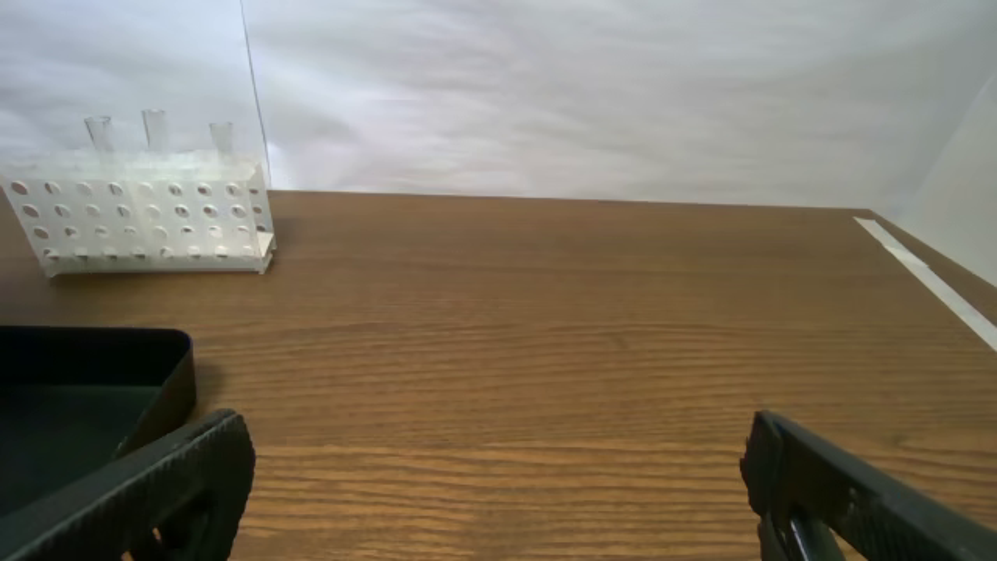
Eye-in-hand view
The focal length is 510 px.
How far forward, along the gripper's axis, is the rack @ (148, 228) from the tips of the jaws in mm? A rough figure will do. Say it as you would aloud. two hundred eighty-seven millimetres
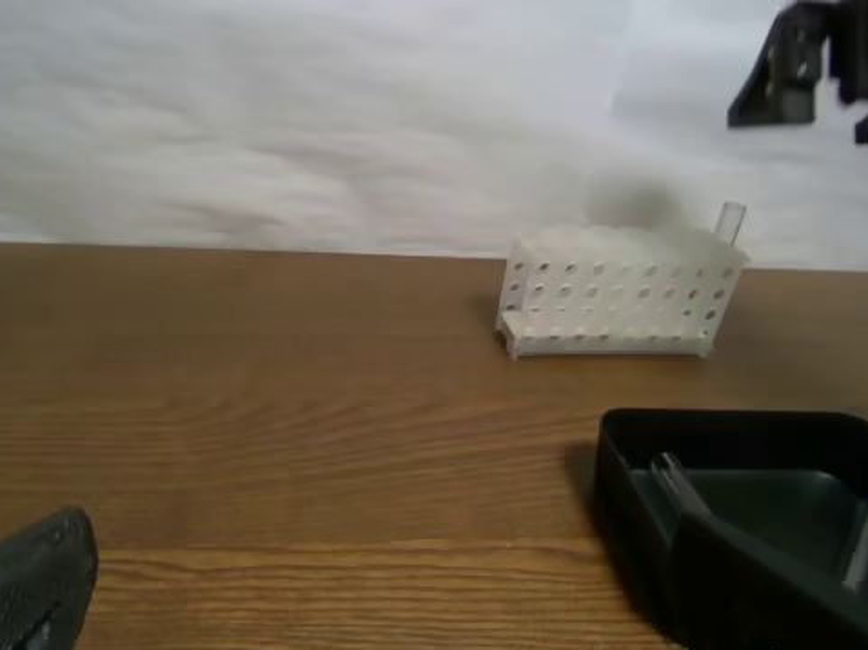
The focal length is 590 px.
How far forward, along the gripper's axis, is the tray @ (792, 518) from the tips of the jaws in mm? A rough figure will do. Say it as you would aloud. one hundred ninety-two millimetres
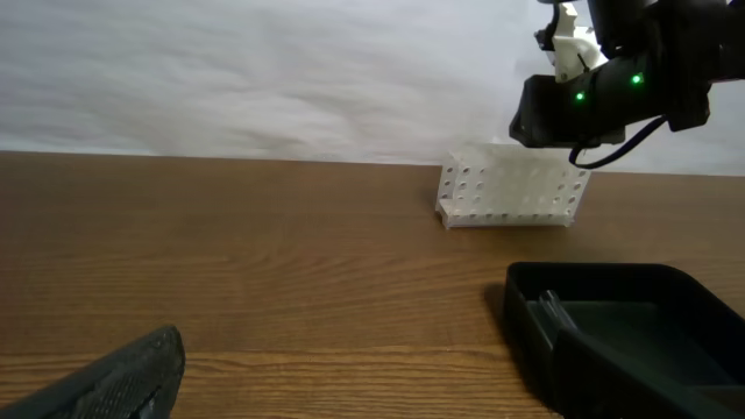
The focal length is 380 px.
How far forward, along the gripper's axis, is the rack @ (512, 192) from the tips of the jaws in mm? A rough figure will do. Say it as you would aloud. three hundred sixty-two millimetres
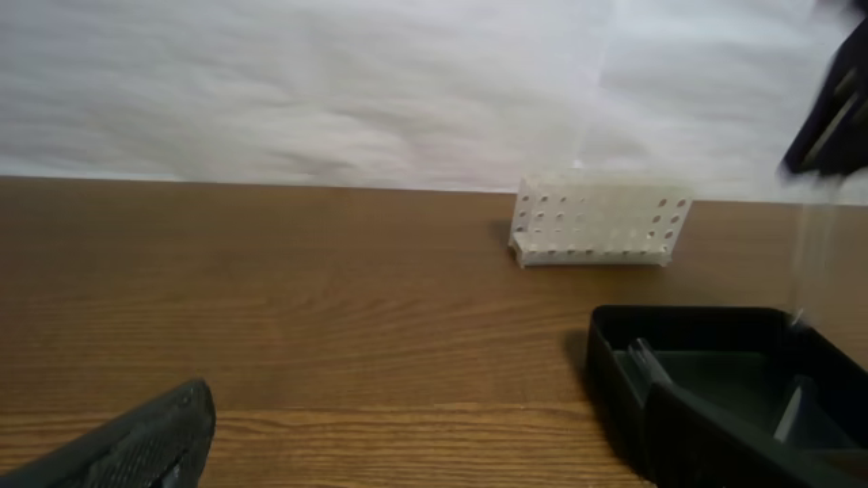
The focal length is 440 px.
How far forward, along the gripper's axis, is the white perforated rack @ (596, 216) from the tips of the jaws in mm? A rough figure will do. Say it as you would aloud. three hundred sixty millimetres
